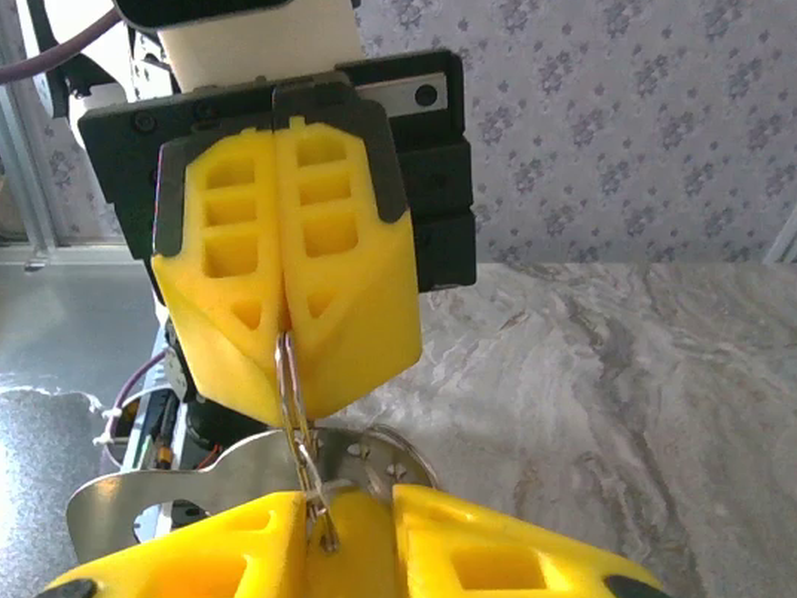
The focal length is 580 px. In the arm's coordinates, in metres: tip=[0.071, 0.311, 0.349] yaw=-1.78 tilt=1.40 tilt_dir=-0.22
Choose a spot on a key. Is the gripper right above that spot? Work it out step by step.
Key: at (310, 472)
Spot straight below the gripper: (348, 537)
Error right in the image ≈ -0.007 m
Error up in the image ≈ 0.007 m
Image right, in the arm's axes = (cos(yaw), sin(yaw)) = (cos(-1.78), sin(-1.78)) = (-0.208, -0.978)
Image up, in the arm's axes = (-sin(yaw), cos(yaw)) = (0.978, -0.208)
Move = error right × image right + error up × image up = -0.007 × (-0.208, -0.978) + 0.007 × (0.978, -0.208) = (0.008, 0.005) m
Target = tip + move = (0.071, 0.311) + (0.008, 0.005) = (0.079, 0.316) m
Length of the move = √(0.008² + 0.005²) = 0.009 m
Lined up (within 0.02 m)? 0.009 < 0.02, so yes
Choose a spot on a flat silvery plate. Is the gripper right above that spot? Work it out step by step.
Flat silvery plate: at (255, 466)
Spot straight below the gripper: (348, 537)
Error right in the image ≈ -0.020 m
Error up in the image ≈ 0.026 m
Image right, in the arm's axes = (cos(yaw), sin(yaw)) = (cos(-1.78), sin(-1.78)) = (-0.208, -0.978)
Image up, in the arm's axes = (-sin(yaw), cos(yaw)) = (0.978, -0.208)
Move = error right × image right + error up × image up = -0.020 × (-0.208, -0.978) + 0.026 × (0.978, -0.208) = (0.030, 0.014) m
Target = tip + move = (0.071, 0.311) + (0.030, 0.014) = (0.101, 0.325) m
Length of the move = √(0.030² + 0.014²) = 0.033 m
Lined up (within 0.02 m)? 0.033 ≥ 0.02, so no
